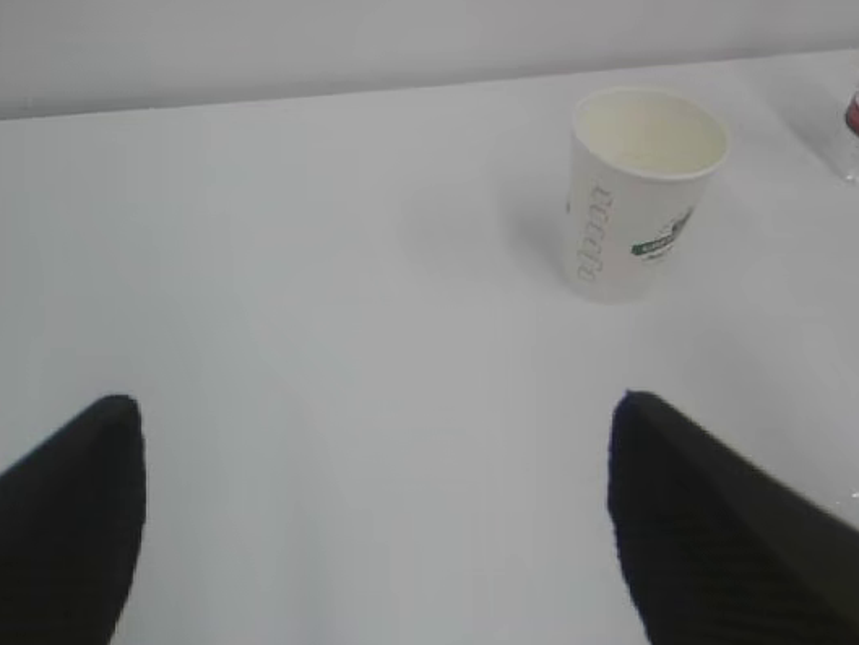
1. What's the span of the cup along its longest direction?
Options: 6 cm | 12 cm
12 cm
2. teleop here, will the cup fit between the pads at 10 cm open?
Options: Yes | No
Yes
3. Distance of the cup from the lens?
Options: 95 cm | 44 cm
44 cm
